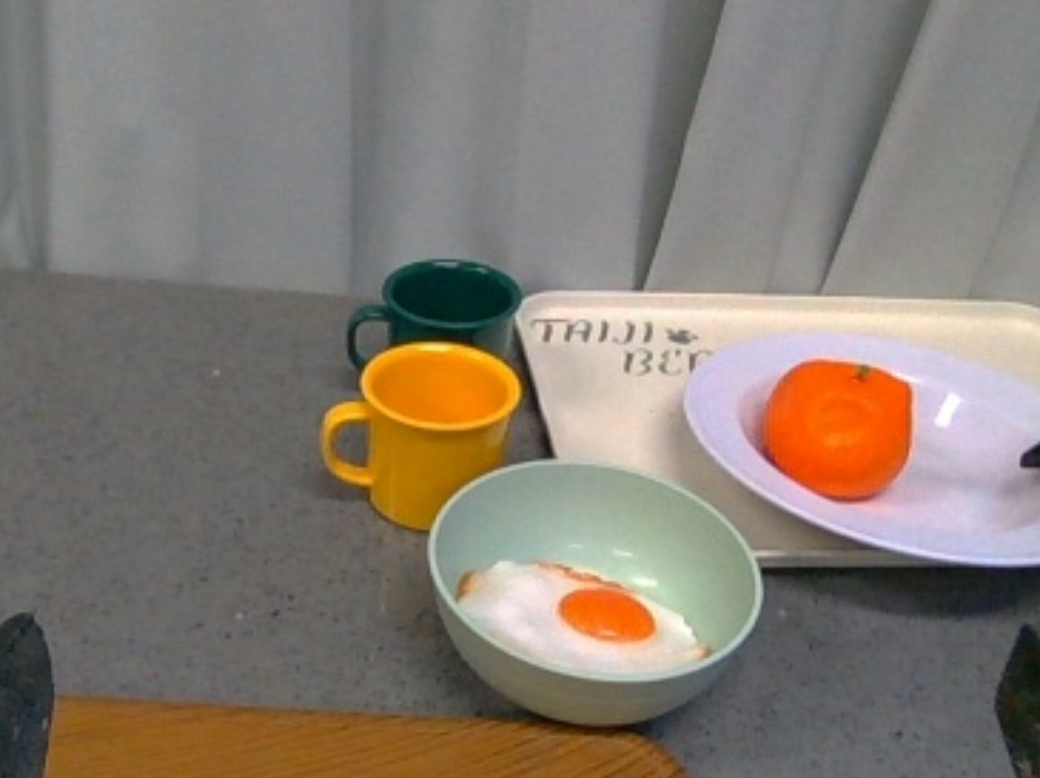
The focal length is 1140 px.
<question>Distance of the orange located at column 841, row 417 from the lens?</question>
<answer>56.5 cm</answer>
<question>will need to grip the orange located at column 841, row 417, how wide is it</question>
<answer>7.1 cm</answer>
